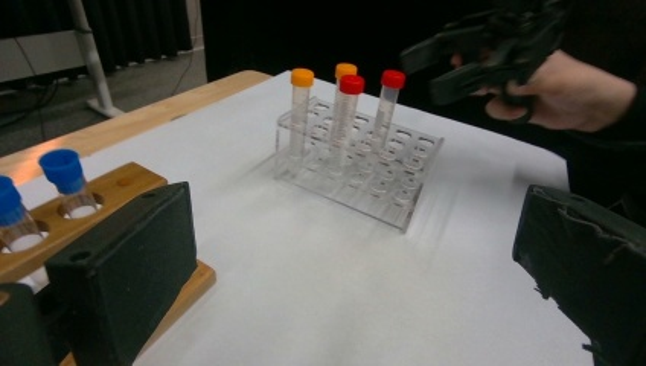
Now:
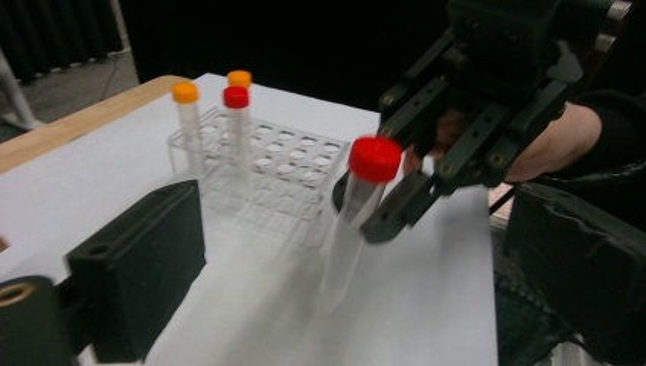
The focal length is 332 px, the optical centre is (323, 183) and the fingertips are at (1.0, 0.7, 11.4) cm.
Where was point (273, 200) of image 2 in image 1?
[368, 183]
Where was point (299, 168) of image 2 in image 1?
[398, 155]
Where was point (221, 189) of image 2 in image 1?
[317, 170]
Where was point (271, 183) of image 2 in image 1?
[369, 167]
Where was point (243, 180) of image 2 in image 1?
[340, 162]
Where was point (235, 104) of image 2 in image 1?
[351, 90]
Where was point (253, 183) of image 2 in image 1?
[351, 166]
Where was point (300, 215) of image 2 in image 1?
[393, 200]
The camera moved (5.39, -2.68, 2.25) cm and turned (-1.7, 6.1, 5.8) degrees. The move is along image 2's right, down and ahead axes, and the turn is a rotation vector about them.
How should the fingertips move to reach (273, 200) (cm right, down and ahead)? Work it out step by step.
Same point in image 1: (368, 183)
Lens distortion: small
Corrected for the turn = (368, 183) rotated by (1.7, -6.1, -5.8) degrees = (332, 170)
Shift in x = 332 - 273 = 59 px
Pixels from centre = 332 - 323 = 9 px
Depth = (focal length * move right - pixels from centre * move ahead) / shift = (332 * 5.39 - 9 * 2.25) / 59 = (1789.48 - 20.25) / 59 = 1769.23 / 59 = 30.0 cm
Right of the camera = (x - centre x) * depth / focal length = (273 - 323) * 30.0 / 332 = -4.5 cm
Down from the camera = (y - centre y) * depth / focal length = (200 - 183) * 30.0 / 332 = 1.5 cm
Offset = (right, down, depth) - fingertips = (-4.5, 1.5, 30.0) - (1.0, 0.7, 11.4) = (-5.5, 0.8, 18.6) cm
Between the fingers? no
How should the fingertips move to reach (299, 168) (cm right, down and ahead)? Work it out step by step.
Same point in image 1: (398, 155)
Lens distortion: small
Corrected for the turn = (398, 155) rotated by (1.7, -6.1, -5.8) degrees = (358, 140)
Shift in x = 358 - 299 = 59 px
Pixels from centre = 358 - 323 = 35 px
Depth = (focal length * move right - pixels from centre * move ahead) / shift = (332 * 5.39 - 35 * 2.25) / 59 = (1789.48 - 78.75) / 59 = 1710.73 / 59 = 29.0 cm
Right of the camera = (x - centre x) * depth / focal length = (299 - 323) * 29.0 / 332 = -2.1 cm
Down from the camera = (y - centre y) * depth / focal length = (168 - 183) * 29.0 / 332 = -1.3 cm
Offset = (right, down, depth) - fingertips = (-2.1, -1.3, 29.0) - (1.0, 0.7, 11.4) = (-3.1, -2.0, 17.6) cm
Between the fingers? no
